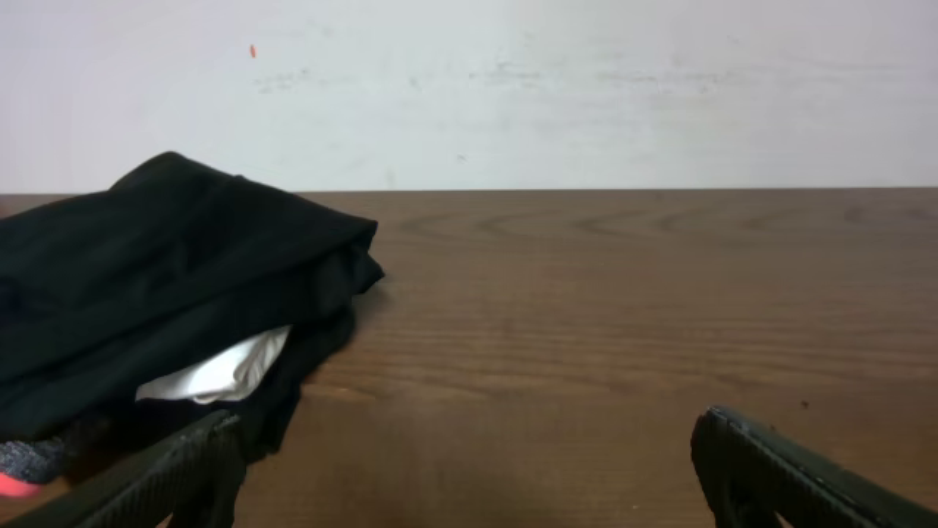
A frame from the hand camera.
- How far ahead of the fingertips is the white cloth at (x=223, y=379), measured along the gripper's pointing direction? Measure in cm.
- Roughly 12.1 centimetres
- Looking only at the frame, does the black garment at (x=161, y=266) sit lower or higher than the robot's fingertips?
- Higher
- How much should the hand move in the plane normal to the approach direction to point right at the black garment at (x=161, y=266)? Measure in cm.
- 17.9 centimetres left, 4.8 centimetres down
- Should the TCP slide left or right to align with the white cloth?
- Left
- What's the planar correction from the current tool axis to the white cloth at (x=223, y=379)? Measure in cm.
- 12.7 centimetres left, 8.7 centimetres down
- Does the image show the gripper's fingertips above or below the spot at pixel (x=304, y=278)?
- Below
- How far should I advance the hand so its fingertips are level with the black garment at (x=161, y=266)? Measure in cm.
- Roughly 17.3 centimetres
